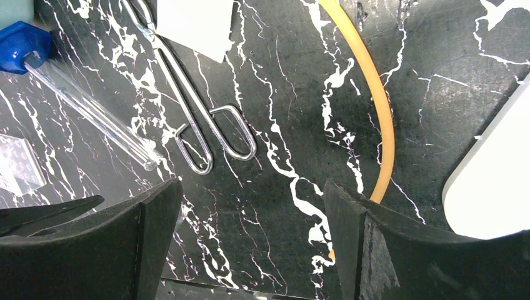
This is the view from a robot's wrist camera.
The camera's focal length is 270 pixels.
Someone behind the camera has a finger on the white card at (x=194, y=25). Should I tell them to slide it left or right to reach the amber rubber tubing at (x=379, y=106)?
right
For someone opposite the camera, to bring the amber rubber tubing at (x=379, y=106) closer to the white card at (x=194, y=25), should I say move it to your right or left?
right
